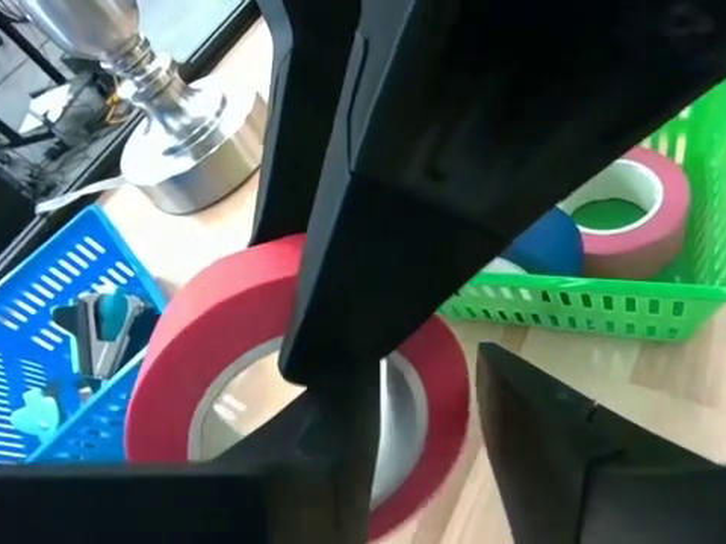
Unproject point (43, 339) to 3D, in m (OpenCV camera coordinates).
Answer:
(-0.205, 0.043, 0.320)

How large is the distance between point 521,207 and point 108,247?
317 mm

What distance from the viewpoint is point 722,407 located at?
6.47 inches

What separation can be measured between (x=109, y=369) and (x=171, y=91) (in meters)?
0.200

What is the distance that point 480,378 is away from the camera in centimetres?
9.9

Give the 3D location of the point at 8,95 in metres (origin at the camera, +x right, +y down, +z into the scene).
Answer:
(-2.280, -1.134, 3.231)

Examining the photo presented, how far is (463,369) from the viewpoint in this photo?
96mm

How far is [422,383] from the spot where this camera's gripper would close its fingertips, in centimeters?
1.6

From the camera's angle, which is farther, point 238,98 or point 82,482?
point 238,98

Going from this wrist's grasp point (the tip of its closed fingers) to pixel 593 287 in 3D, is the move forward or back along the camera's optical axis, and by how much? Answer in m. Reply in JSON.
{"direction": "forward", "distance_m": 0.051}

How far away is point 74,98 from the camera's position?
3072mm

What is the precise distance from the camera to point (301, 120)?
9.8cm

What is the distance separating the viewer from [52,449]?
20.9 centimetres

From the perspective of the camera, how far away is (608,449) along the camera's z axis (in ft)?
0.195

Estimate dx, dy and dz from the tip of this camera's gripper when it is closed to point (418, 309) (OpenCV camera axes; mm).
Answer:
(-6, -14, -34)

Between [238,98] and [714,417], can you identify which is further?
[238,98]

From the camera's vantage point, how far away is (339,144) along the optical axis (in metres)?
0.065

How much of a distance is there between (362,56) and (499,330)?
175 millimetres

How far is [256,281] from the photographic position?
8.0 cm

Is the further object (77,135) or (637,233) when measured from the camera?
(77,135)

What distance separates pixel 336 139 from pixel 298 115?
0.035 m

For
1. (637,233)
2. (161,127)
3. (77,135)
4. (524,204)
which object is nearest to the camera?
(524,204)

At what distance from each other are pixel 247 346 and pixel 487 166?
1.87 inches

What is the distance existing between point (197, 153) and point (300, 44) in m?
0.282

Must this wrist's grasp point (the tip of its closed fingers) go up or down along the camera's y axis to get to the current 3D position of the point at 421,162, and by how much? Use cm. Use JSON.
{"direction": "up", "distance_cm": 3.4}

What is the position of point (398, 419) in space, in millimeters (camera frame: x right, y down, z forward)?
(8, 31, 103)

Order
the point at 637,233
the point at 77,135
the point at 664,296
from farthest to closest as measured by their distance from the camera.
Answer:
the point at 77,135, the point at 637,233, the point at 664,296
